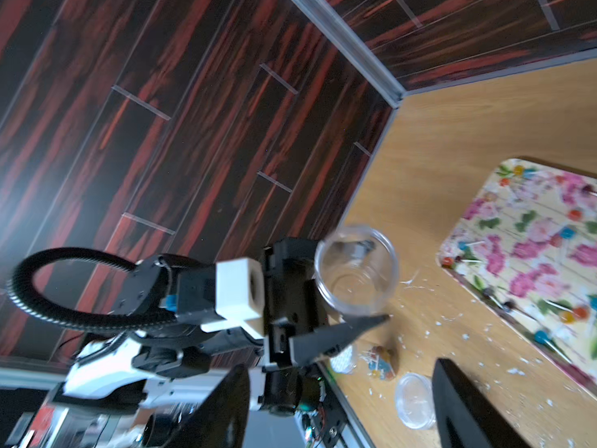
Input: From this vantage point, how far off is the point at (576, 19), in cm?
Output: The point at (576, 19) sits about 36.5 cm away.
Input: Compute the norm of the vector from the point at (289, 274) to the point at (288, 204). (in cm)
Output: My estimate is 58.8 cm.
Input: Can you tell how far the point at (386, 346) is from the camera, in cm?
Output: 50.9 cm, roughly.
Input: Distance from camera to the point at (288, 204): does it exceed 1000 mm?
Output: Nope.
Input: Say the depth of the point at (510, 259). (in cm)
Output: Its depth is about 37.1 cm.
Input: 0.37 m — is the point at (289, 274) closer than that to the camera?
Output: Yep.
